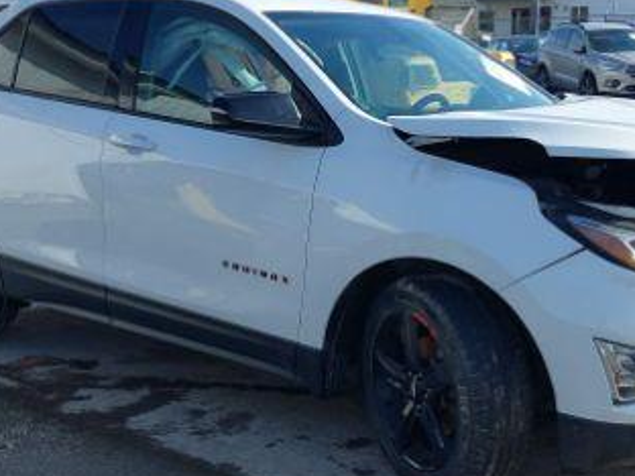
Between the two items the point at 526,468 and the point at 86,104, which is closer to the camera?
the point at 526,468

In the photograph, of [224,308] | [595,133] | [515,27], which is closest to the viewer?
[595,133]

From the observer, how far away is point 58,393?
5027mm

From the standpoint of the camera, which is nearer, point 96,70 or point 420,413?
point 420,413

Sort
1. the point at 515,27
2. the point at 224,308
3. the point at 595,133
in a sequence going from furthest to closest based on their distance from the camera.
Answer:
the point at 515,27 > the point at 224,308 > the point at 595,133

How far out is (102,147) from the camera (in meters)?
4.74

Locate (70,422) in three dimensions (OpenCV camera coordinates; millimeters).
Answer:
(-1098, 818, 4665)

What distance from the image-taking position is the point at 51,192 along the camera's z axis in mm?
5013

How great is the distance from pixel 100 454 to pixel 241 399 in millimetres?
819

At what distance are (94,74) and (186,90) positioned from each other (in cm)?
60

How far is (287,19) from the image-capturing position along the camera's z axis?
4.51 m

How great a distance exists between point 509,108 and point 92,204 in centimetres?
191

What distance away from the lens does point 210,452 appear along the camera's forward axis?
14.2 feet

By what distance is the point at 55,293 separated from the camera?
5.13m

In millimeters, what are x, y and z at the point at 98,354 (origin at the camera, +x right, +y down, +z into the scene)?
(-1165, 624, 5610)

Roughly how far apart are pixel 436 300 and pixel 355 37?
1459 millimetres

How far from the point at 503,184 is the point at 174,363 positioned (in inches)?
95.8

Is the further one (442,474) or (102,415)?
(102,415)

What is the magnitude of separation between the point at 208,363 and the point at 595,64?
18295mm

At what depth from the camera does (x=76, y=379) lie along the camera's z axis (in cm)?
523

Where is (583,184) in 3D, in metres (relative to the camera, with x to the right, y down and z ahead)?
(0.95, -0.19, 3.79)

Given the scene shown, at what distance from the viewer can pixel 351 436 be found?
450 centimetres

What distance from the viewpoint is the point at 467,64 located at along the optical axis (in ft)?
16.3
